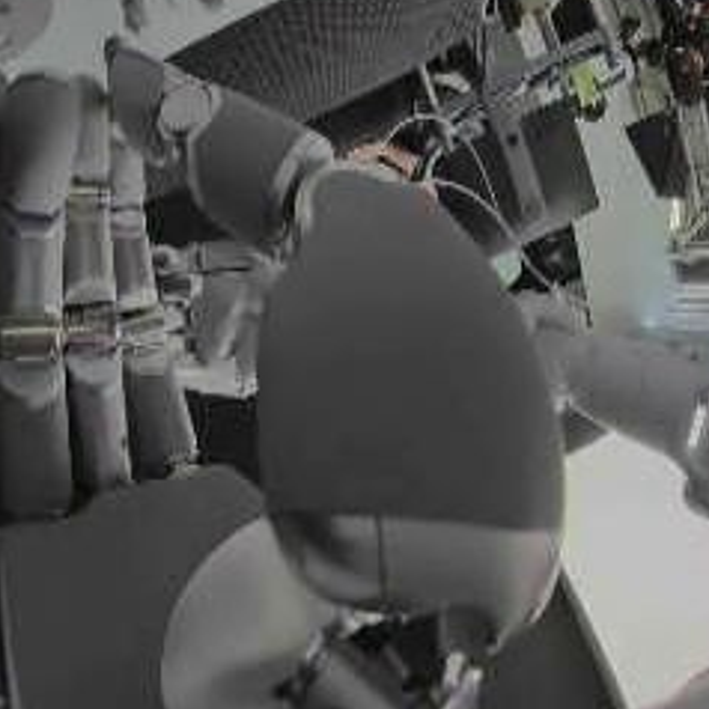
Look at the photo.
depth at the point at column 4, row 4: 10 cm.
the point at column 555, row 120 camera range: 124 cm.
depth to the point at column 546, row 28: 135 cm.
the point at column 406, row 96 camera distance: 140 cm.
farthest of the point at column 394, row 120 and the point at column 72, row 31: The point at column 394, row 120.
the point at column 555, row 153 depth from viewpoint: 123 cm.
